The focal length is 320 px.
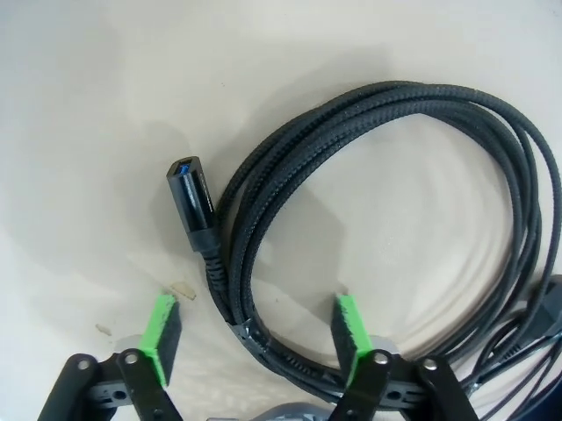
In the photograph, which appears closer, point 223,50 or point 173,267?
point 223,50

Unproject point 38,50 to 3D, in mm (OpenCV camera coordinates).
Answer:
(-97, -67, 87)

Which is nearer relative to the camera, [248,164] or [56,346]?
[248,164]

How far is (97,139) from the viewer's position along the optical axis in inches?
4.17

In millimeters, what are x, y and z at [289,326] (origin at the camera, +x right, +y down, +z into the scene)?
(4, 53, 150)

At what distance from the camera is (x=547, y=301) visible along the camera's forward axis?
5.38 inches

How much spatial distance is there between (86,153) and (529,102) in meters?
0.194

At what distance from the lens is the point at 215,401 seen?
17.6 cm

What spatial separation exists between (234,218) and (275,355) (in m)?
0.071

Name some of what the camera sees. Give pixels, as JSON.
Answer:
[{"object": "braided cable strands", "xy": [378, 115]}]

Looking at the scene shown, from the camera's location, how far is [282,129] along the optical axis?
0.353ft

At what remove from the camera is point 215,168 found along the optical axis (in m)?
0.115

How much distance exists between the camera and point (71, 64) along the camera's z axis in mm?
92

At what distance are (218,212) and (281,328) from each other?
0.069m

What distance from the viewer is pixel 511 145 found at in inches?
4.29

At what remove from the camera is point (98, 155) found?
0.109 meters

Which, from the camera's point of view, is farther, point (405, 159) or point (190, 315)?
point (190, 315)

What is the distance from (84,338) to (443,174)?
0.663 ft
